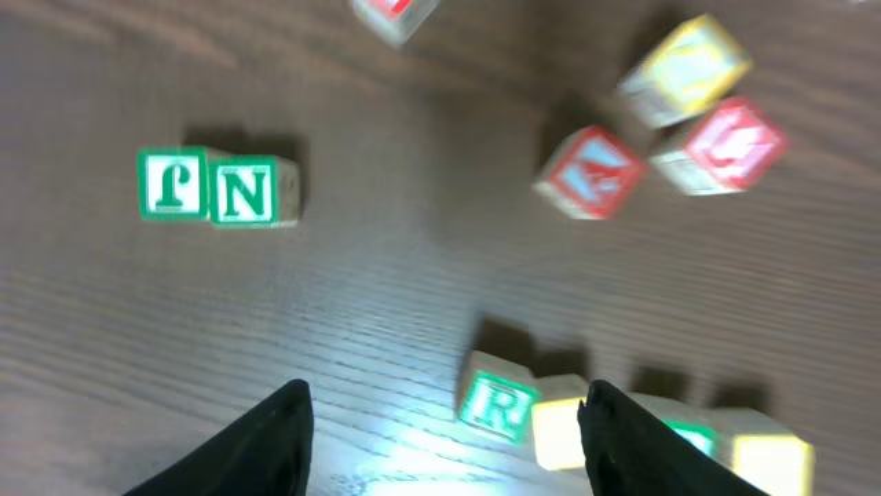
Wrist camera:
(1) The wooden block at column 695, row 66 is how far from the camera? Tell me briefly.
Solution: Around 18.6cm.
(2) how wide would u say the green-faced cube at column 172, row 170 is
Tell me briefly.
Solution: I'd estimate 2.9cm.
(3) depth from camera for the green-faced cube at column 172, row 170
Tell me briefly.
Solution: Looks like 19.0cm.
